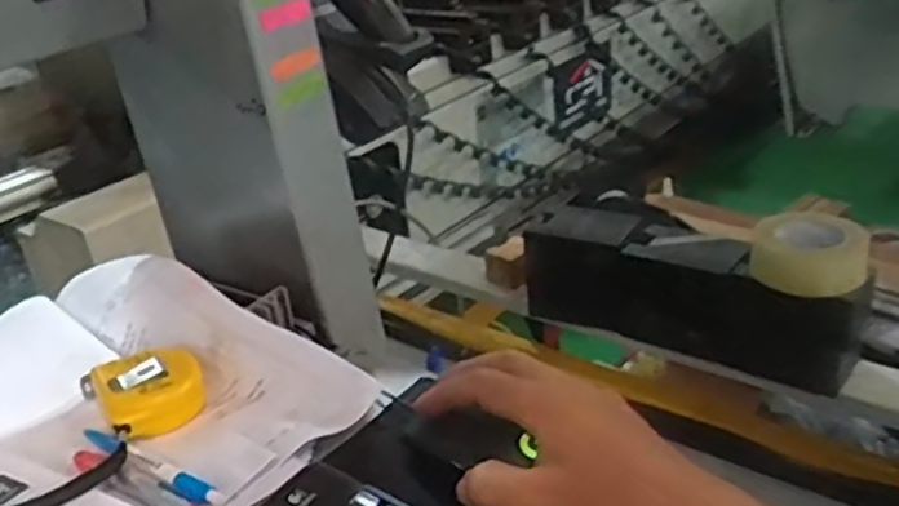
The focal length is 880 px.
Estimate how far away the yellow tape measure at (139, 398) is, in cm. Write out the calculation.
Opposite edges: (98, 407), (203, 376)
True size: about 7.2 cm
Size in pixels = sqrt((203 - 98)^2 + (407 - 376)^2) = 109 px
Distance from the camera = focal length * true size / size in pixels = 880 * 7.2 / 109 = 58.1 cm
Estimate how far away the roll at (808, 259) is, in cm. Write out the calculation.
Opposite edges: (749, 254), (869, 254)
True size: about 13.9 cm
Size in pixels = 869 - 749 = 120 px
Distance from the camera = focal length * true size / size in pixels = 880 * 13.9 / 120 = 101.9 cm
